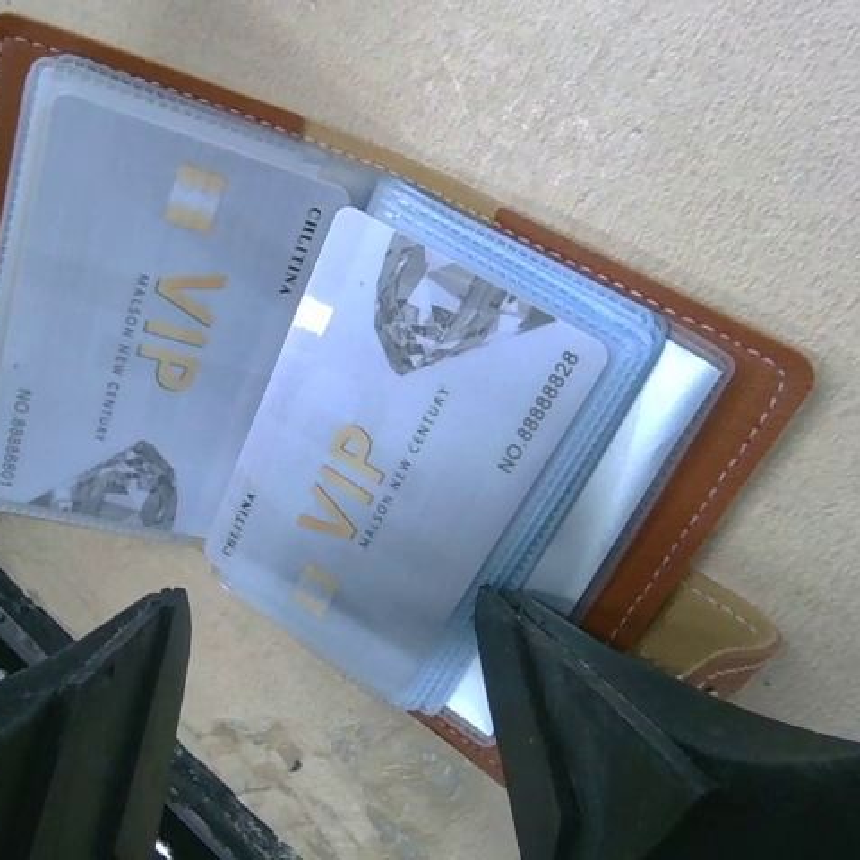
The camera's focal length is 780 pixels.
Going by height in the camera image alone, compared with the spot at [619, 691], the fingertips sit higher.
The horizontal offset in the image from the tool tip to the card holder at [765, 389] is 2.7 inches to the right.
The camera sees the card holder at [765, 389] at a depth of 4.8 inches.
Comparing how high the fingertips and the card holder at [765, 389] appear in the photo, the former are lower.
